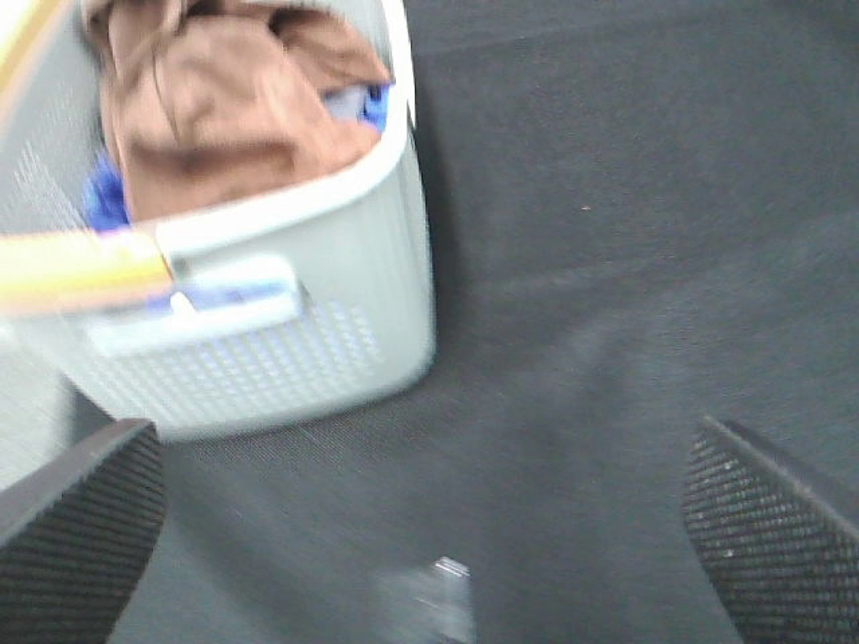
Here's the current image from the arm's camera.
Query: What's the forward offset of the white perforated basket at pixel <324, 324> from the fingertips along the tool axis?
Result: roughly 24.0cm
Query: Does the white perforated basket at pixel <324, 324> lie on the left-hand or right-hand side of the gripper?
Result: left
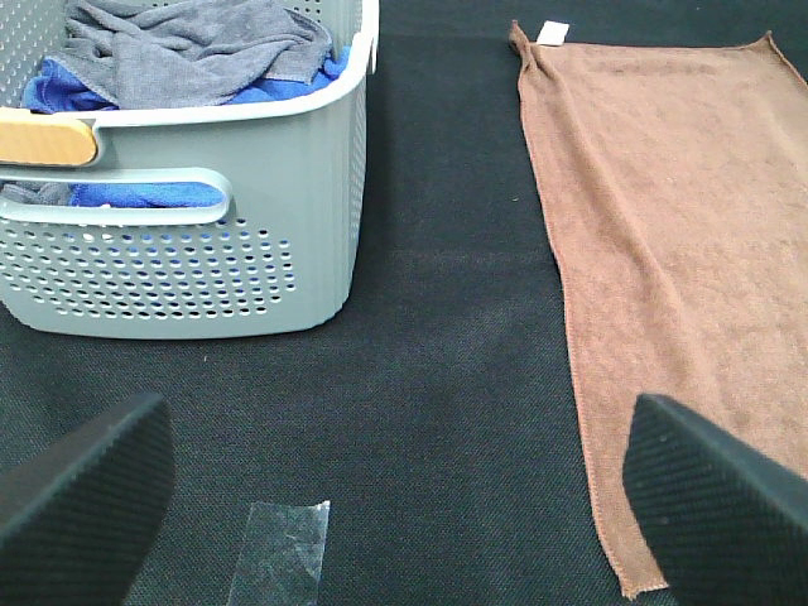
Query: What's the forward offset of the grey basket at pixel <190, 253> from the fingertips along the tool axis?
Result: roughly 23.1cm
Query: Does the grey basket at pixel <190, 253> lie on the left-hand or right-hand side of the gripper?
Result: left
